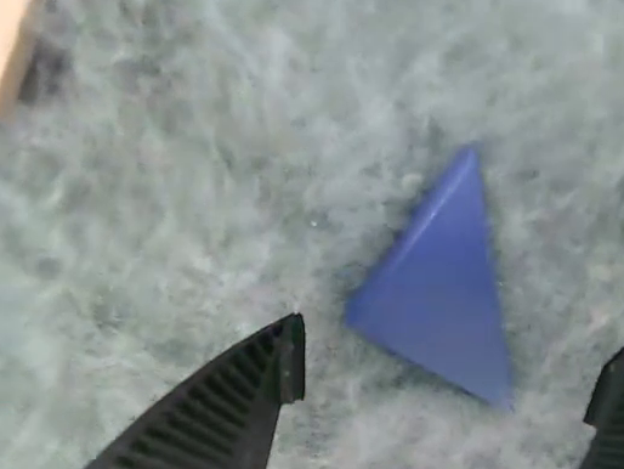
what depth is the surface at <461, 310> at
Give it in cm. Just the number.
12.0
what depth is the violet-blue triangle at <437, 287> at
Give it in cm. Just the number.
11.8
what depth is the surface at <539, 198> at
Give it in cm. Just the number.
11.7
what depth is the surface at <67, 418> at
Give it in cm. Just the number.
14.1
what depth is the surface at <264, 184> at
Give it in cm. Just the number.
11.7
